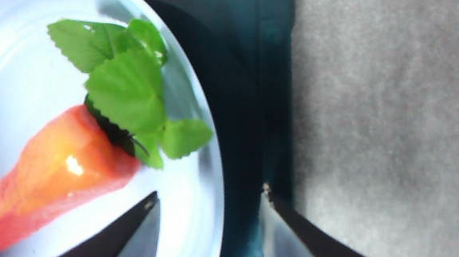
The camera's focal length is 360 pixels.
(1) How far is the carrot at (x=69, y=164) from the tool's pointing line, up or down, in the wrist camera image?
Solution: 1.3 centimetres up
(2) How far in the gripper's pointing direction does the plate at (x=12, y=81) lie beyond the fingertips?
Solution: around 9.1 centimetres
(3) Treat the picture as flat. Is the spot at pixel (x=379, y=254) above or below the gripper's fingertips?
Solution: below
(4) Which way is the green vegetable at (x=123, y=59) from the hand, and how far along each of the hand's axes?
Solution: 2.7 centimetres left, 5.3 centimetres up, 0.5 centimetres forward
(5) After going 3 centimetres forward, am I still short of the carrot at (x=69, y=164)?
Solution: no
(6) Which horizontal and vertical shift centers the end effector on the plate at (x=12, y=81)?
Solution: 11.0 centimetres left, 2.6 centimetres up
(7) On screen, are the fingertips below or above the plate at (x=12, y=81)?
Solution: below
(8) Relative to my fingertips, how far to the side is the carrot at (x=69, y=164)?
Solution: 5.3 centimetres left
